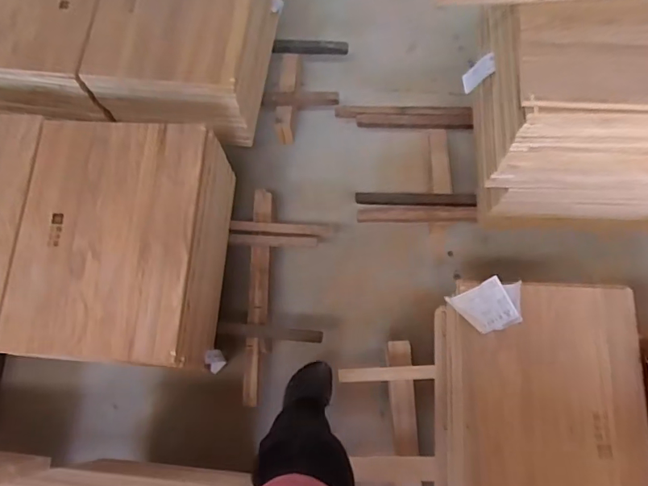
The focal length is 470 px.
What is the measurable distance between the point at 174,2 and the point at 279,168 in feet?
1.495

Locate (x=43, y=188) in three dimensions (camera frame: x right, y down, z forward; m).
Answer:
(-0.563, -0.107, 0.937)

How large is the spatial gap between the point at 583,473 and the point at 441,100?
1035mm

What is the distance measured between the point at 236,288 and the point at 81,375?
0.468m

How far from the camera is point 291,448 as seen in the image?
603 millimetres

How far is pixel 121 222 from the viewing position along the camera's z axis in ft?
3.007

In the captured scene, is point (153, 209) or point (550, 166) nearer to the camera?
point (550, 166)

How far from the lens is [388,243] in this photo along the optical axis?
1.254m

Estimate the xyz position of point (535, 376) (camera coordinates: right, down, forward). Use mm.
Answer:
(362, 233, 812)

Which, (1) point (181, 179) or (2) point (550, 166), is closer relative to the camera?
(2) point (550, 166)

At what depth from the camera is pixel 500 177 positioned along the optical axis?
0.876 metres

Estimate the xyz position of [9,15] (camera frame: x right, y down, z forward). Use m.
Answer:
(-0.678, -0.484, 1.028)

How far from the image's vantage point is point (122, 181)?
946mm

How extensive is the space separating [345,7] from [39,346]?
1.331m

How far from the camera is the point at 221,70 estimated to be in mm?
1011

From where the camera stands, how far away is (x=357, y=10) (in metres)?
1.567

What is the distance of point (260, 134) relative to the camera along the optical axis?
128.3 centimetres

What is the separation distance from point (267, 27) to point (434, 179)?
0.570m

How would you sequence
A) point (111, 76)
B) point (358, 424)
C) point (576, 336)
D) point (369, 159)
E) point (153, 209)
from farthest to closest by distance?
point (369, 159), point (358, 424), point (111, 76), point (153, 209), point (576, 336)

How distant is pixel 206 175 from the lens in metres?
0.961

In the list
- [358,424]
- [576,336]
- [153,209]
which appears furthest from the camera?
[358,424]

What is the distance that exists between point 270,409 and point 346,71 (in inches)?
40.46

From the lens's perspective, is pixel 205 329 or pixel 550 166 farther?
pixel 205 329
